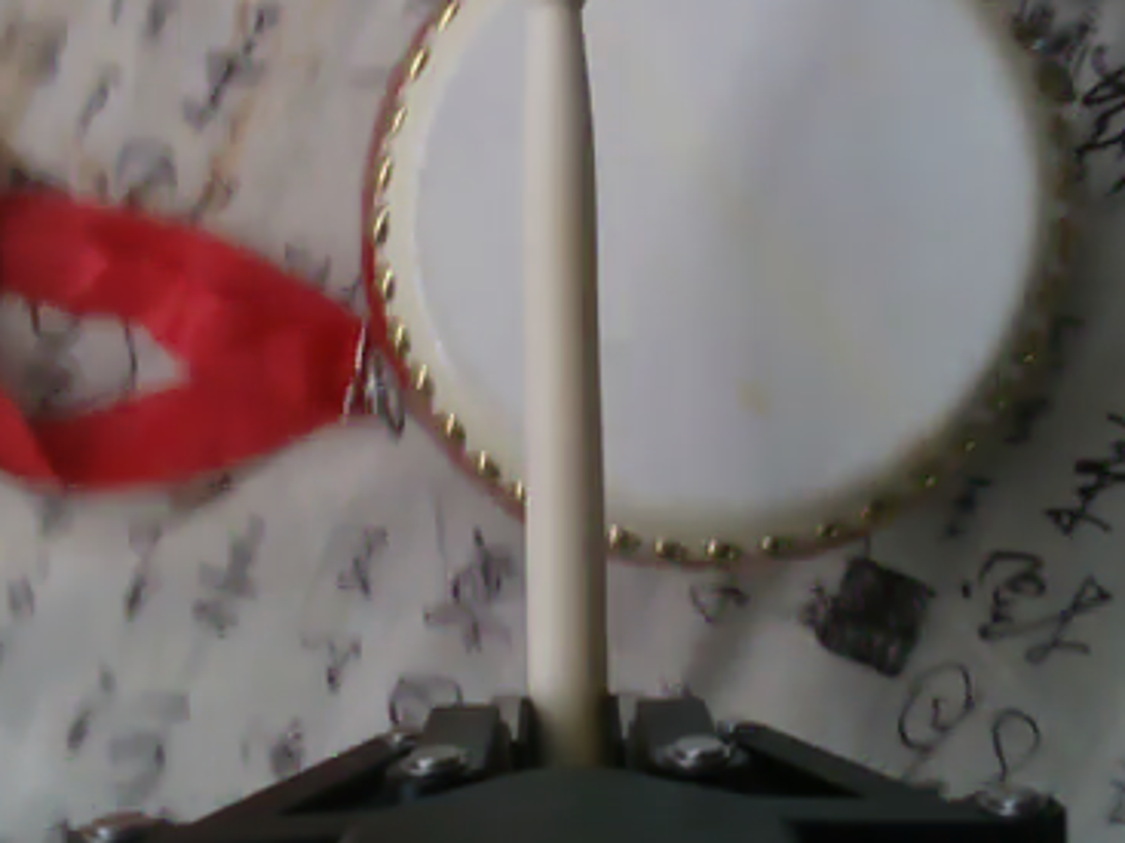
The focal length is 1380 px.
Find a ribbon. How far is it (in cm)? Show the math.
Location: (53, 249)
Opposite edges: (93, 490), (157, 218)
Apparent span = √((157 - 93)² + (490 - 218)²) = 279 px
Actual span ≈ 8.7 cm
Depth = focal length × actual span / apparent span = 1380 × 8.7 / 279 = 43.0 cm
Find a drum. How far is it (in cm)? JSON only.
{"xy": [832, 148], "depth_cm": 31.6}
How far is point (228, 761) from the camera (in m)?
0.439
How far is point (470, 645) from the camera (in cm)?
43.7
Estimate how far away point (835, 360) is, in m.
0.319
